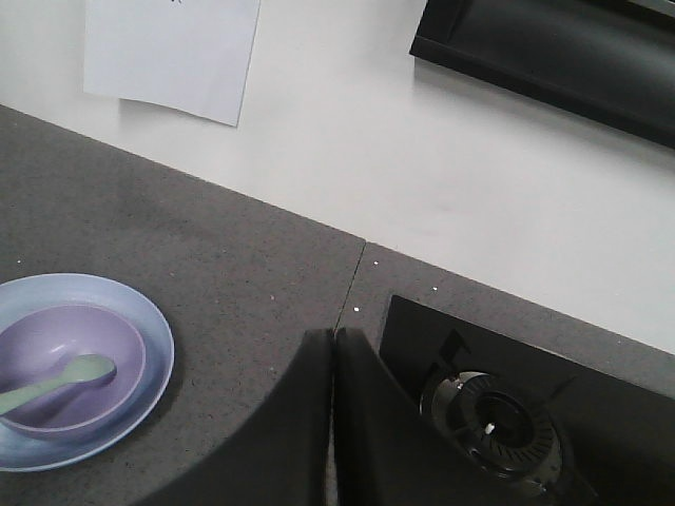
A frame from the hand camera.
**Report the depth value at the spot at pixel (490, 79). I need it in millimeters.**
About 586 millimeters.

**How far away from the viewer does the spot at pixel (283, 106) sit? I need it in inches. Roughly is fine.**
Roughly 29 inches.

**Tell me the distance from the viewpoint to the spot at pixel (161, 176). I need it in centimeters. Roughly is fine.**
80 centimeters or so.

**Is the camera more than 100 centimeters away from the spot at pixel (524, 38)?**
Nope

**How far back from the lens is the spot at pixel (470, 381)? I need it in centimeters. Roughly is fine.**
59 centimeters, roughly.

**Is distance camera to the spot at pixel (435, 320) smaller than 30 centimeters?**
Nope

